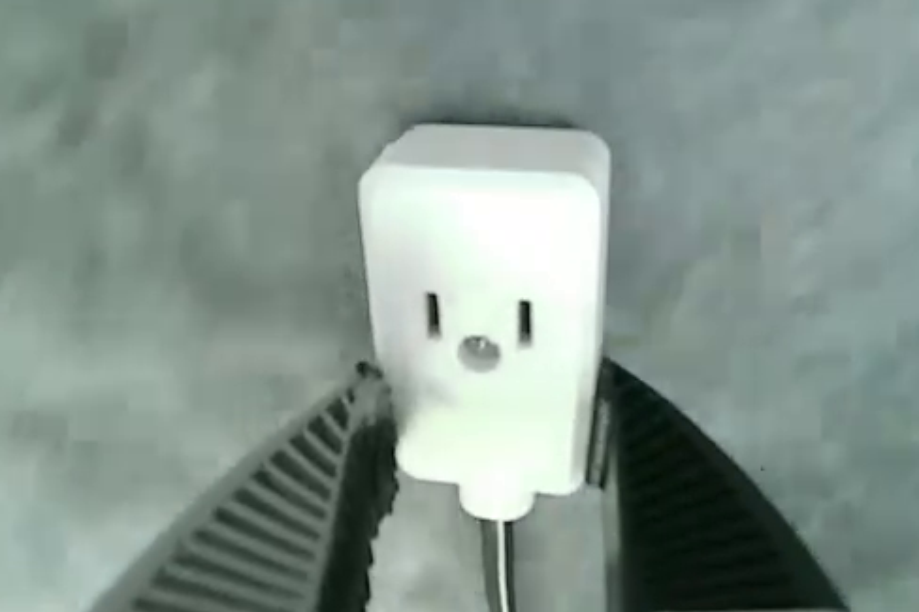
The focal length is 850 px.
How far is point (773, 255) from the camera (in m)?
0.118
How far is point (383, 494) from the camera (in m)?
0.111
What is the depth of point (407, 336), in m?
0.108
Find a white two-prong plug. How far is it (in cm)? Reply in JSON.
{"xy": [484, 221], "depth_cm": 9.8}
